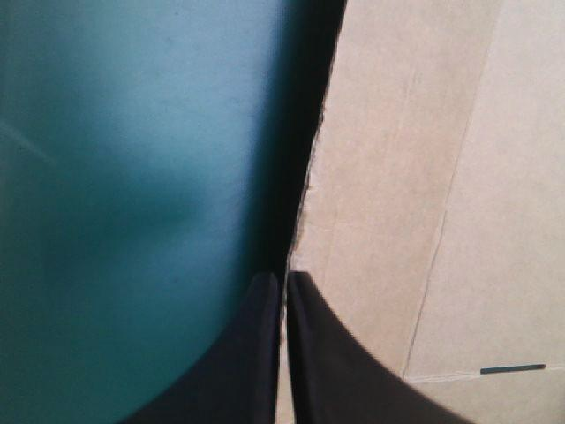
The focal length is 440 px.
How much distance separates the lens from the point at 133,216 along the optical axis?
6.28 inches

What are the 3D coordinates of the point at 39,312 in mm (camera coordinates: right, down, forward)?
(-83, 42, 152)

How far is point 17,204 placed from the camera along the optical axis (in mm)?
144

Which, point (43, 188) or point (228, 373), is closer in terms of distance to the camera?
point (228, 373)

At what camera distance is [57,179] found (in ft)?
0.482

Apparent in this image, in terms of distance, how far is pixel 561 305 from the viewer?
0.278 m

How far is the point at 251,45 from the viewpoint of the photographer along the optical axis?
16.6 centimetres

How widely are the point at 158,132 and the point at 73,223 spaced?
0.140 ft

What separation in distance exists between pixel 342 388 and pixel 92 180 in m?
0.118

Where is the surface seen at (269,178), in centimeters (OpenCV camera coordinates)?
(-0.4, -0.5, 17.8)

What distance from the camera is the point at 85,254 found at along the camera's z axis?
15.5 cm

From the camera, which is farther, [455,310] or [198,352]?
[455,310]

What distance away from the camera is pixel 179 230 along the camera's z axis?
16.8 cm

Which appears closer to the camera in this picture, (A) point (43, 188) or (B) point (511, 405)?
(A) point (43, 188)

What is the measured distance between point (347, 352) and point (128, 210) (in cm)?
10.6

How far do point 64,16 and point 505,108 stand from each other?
201 millimetres

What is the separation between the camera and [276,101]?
17.3 centimetres
